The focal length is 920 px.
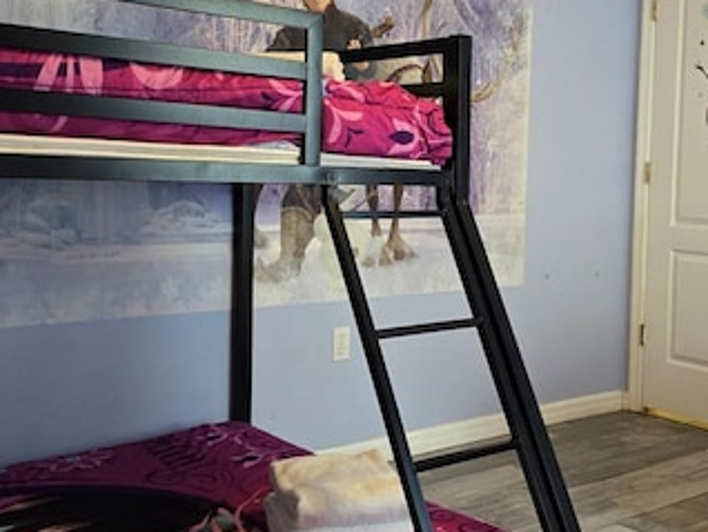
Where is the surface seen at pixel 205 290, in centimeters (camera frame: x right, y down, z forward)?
(-44, 7, 290)

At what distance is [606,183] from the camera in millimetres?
3967

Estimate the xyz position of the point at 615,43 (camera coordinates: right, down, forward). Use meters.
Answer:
(1.15, -0.98, 3.92)

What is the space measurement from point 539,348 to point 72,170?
2595 mm

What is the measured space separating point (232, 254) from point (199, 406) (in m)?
0.47

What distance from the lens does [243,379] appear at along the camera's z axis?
2952 mm

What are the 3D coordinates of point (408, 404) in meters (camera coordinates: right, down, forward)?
(0.20, 0.50, 3.40)

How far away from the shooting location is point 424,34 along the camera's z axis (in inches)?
130

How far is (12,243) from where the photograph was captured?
2556mm

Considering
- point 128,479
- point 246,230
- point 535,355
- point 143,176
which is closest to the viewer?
point 143,176

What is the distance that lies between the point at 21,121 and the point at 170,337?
1.37m

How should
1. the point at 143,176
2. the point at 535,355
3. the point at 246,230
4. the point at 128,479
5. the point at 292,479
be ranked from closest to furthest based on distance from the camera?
the point at 143,176 < the point at 292,479 < the point at 128,479 < the point at 246,230 < the point at 535,355

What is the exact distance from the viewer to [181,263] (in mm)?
2841

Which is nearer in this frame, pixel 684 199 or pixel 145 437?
pixel 145 437

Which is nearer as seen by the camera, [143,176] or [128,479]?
[143,176]

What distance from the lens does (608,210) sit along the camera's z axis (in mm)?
3991

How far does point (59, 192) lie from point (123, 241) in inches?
9.0

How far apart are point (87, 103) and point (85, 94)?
0.03m

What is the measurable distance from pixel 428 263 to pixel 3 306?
4.74 feet

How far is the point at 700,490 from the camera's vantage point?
3.09 metres

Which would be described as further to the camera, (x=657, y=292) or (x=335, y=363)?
(x=657, y=292)

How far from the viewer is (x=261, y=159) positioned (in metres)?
1.77

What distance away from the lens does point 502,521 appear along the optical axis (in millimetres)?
2799
